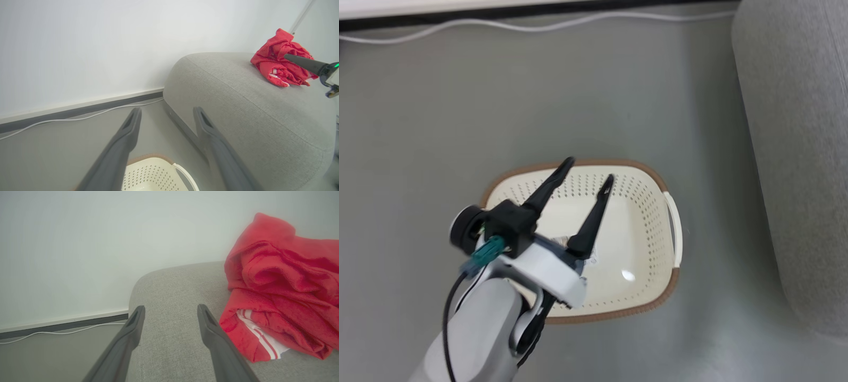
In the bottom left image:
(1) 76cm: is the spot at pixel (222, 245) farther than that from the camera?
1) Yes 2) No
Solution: 2
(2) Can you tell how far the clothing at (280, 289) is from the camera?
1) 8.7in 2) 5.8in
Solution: 2
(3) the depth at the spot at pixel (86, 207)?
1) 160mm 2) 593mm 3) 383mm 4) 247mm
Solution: 3
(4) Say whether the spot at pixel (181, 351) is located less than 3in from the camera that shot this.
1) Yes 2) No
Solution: 2
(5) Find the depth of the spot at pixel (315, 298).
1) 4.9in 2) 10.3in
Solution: 1
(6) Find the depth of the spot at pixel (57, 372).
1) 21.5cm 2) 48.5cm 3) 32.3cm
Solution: 2
